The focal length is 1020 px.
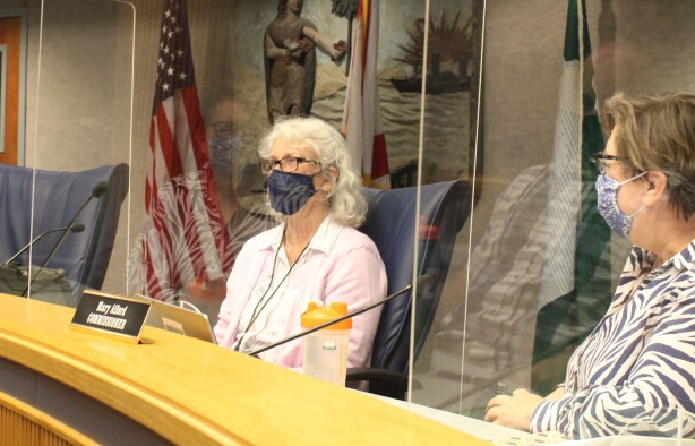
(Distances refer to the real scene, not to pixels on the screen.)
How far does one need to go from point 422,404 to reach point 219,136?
0.90 metres

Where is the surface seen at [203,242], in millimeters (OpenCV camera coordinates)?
(-311, 43, 2188)

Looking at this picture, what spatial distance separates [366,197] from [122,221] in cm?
58

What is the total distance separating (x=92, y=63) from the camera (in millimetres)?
2188

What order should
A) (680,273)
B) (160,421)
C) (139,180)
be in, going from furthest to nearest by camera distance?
(139,180), (680,273), (160,421)

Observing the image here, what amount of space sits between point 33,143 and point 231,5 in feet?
1.80

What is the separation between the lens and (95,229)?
2.18 m

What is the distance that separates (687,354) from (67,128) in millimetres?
1392

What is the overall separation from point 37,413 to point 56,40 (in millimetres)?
1142

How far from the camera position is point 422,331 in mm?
1471

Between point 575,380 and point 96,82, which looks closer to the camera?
point 575,380

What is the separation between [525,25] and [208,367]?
613mm

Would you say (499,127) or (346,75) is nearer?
(499,127)

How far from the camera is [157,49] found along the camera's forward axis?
2.10 m

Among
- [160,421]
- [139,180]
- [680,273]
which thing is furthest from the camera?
[139,180]

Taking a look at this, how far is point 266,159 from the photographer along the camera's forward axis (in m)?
2.16

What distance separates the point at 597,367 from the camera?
1.40m

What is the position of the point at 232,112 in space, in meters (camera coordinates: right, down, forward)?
(-0.24, -0.23, 2.12)

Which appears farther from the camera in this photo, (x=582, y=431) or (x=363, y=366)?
(x=363, y=366)

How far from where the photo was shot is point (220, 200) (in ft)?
7.09

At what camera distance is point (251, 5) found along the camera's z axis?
6.93ft

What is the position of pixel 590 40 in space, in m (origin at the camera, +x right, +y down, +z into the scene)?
(0.32, -0.24, 1.33)

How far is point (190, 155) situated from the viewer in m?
2.13
